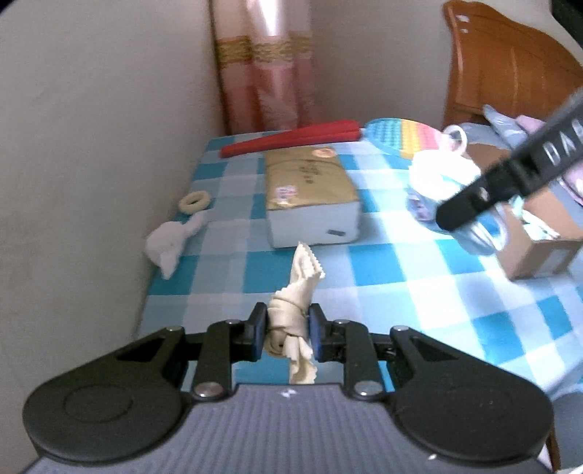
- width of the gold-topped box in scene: 9.2 cm
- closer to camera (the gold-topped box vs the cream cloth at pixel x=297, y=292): the cream cloth
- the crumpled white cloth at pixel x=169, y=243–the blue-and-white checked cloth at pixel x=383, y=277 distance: 22.8 cm
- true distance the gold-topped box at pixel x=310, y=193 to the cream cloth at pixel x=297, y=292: 14.2 cm
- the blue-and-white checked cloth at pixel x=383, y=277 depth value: 26.5 cm
